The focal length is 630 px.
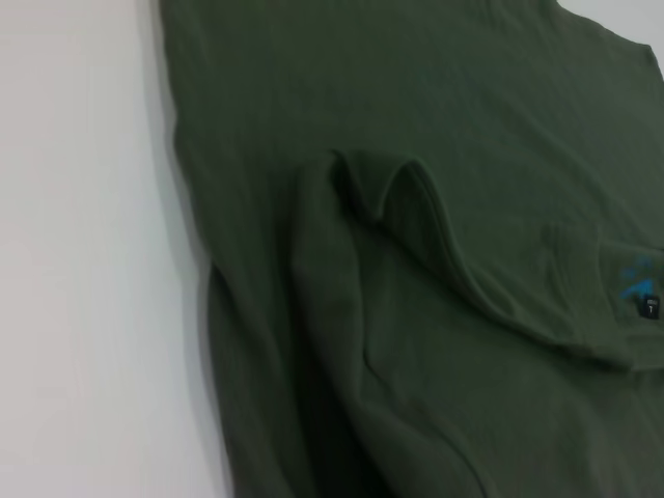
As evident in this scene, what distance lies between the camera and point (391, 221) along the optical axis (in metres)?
0.270

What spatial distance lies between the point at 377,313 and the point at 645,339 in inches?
7.22

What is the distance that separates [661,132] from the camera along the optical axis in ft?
1.678

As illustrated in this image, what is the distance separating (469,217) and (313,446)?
0.502 ft

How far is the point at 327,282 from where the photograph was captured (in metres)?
0.230

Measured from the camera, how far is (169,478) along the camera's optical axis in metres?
0.175

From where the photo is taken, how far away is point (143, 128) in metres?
0.229

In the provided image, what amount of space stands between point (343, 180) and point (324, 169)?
0.011m

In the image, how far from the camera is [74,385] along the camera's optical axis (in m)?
0.173

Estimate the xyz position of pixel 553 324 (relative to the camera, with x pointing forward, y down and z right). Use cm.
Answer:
(30.1, 3.4, 10.8)

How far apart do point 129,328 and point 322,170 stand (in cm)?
10.7

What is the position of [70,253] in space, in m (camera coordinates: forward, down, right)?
(0.191, 0.000, -0.076)

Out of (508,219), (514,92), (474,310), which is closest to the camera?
(474,310)

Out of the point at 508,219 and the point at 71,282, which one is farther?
the point at 508,219

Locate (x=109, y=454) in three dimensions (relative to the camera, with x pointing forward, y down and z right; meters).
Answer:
(0.170, 0.054, -0.057)

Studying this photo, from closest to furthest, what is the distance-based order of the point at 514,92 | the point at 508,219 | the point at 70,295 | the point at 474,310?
1. the point at 70,295
2. the point at 474,310
3. the point at 508,219
4. the point at 514,92

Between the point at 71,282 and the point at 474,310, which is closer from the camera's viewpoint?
the point at 71,282

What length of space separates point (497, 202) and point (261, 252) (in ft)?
0.509

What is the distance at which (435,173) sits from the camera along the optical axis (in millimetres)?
314

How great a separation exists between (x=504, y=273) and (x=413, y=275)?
0.059m

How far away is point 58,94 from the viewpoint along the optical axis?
0.706 ft

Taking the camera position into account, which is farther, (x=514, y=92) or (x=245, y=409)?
(x=514, y=92)

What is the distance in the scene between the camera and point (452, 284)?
274 mm
